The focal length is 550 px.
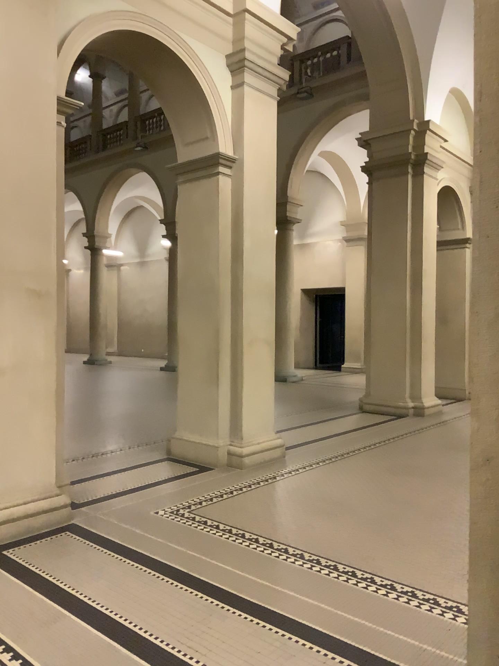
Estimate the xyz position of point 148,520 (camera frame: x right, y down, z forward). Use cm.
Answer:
(-74, 144, 409)

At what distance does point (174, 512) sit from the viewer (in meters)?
4.26

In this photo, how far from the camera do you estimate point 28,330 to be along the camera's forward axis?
3.93 meters

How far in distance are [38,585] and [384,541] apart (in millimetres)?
2182

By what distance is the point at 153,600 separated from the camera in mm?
2936

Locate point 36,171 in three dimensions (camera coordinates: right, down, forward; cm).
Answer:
(-152, -110, 396)

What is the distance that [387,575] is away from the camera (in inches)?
127

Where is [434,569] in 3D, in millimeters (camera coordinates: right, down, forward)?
(1100, 1445, 3283)

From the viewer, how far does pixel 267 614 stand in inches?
111

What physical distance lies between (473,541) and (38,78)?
4015 mm

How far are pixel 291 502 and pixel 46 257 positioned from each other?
8.79ft

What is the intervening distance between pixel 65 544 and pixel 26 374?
3.87 ft

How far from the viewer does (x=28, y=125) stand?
393 centimetres

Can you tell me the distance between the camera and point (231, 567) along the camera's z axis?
3.34 metres

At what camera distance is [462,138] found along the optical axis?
1.65 m

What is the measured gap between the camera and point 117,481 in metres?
4.95
